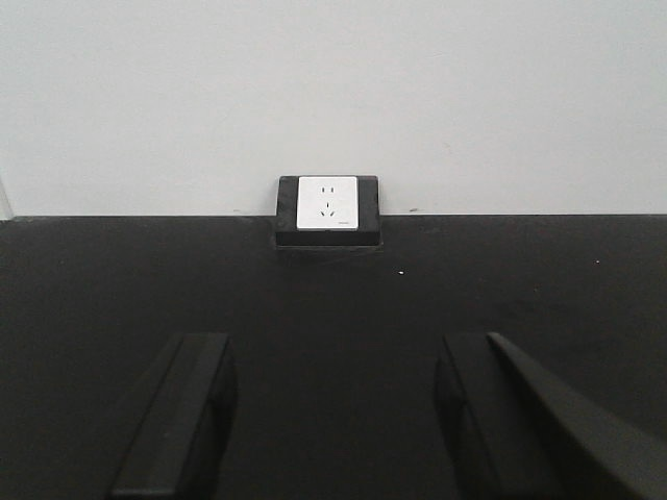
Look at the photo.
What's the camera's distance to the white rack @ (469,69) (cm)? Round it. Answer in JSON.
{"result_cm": null}
